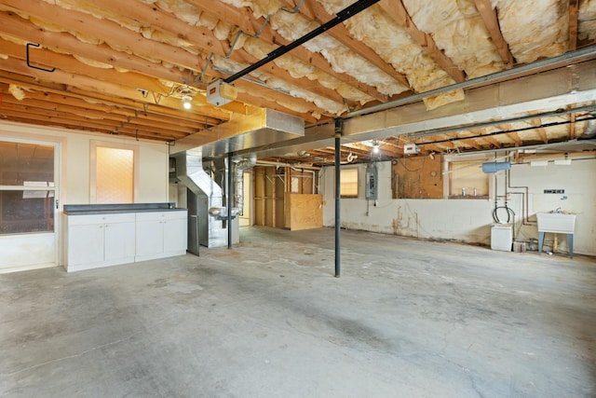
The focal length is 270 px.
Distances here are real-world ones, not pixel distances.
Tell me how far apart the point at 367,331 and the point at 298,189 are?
7.14 m

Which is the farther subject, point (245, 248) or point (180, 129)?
point (245, 248)

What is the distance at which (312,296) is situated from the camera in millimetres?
2998

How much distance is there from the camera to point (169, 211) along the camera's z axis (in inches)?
193

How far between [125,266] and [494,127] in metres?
6.37

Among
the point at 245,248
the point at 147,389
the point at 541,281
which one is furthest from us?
the point at 245,248

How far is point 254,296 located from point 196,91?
232 cm

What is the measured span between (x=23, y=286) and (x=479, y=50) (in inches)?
210

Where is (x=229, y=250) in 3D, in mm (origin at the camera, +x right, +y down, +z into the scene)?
(-1379, 1032, 5457)

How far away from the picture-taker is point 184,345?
2.02 metres

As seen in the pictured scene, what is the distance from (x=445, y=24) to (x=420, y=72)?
0.63 m

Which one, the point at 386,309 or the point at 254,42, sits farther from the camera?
the point at 386,309

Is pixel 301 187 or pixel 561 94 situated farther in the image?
pixel 301 187

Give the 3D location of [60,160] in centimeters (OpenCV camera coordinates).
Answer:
(-379, -61, 433)

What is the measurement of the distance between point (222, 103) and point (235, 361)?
6.95ft

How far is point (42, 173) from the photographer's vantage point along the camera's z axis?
4234 mm

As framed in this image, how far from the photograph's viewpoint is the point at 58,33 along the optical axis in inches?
74.9

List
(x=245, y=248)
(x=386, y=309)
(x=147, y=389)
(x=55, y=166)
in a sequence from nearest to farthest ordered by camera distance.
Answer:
(x=147, y=389)
(x=386, y=309)
(x=55, y=166)
(x=245, y=248)

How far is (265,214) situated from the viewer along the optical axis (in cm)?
953

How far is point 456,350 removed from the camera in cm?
198

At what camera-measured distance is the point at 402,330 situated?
227 centimetres

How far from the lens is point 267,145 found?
504 cm

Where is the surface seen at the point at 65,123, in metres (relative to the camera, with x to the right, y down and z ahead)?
(-3.50, -1.14, 4.08)
